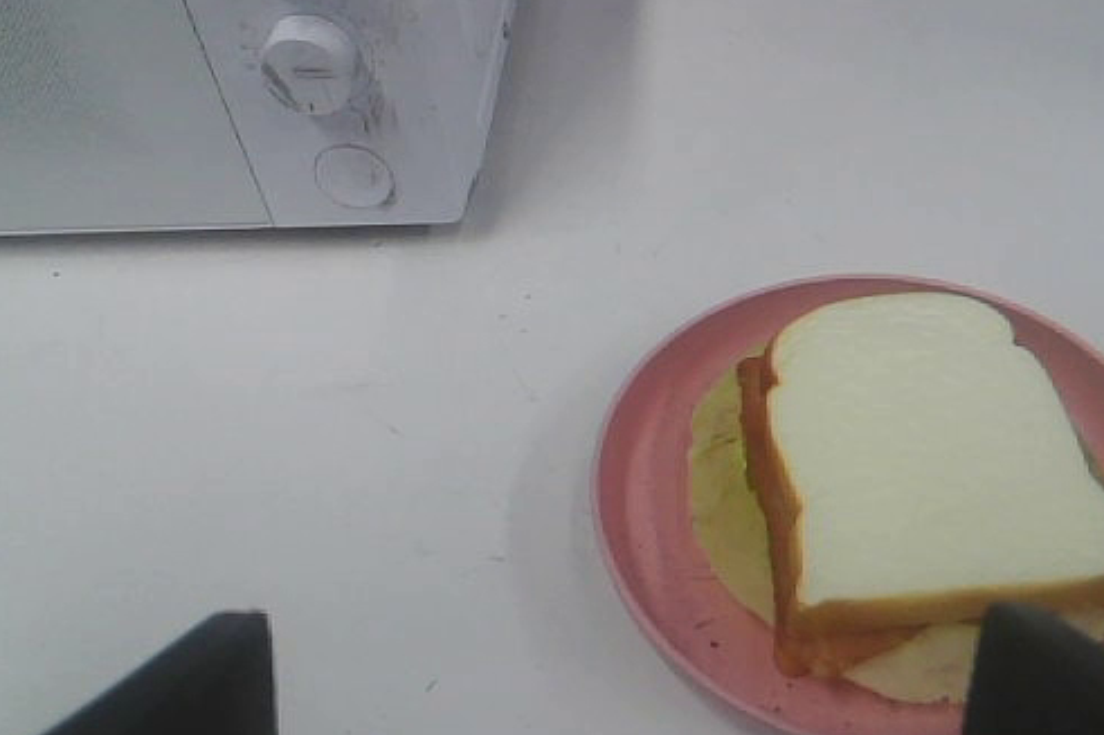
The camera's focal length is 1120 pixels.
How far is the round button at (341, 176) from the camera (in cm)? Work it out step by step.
Physical span ≈ 3.5 cm
Edge pixels: (315, 176), (392, 176)
Span in the image = 392 - 315 = 77 px
Depth = focal length × physical span / span in the image = 1120 × 3.5 / 77 = 50.9 cm
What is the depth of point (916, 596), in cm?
34.7
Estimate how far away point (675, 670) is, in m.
0.389
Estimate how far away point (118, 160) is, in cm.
51.2
